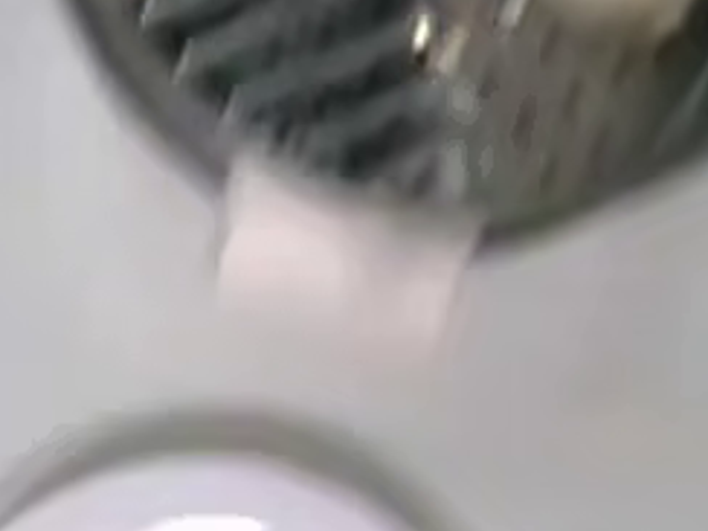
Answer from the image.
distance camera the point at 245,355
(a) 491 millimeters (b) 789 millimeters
(a) 491 millimeters
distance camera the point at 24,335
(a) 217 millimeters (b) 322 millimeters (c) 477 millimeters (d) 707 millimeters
(c) 477 millimeters
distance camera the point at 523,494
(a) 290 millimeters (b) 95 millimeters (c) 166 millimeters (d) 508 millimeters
(d) 508 millimeters
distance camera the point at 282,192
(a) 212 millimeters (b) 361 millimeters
(b) 361 millimeters
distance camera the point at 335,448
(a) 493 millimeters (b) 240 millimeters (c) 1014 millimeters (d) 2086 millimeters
(a) 493 millimeters
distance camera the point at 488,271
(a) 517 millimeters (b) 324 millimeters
(a) 517 millimeters
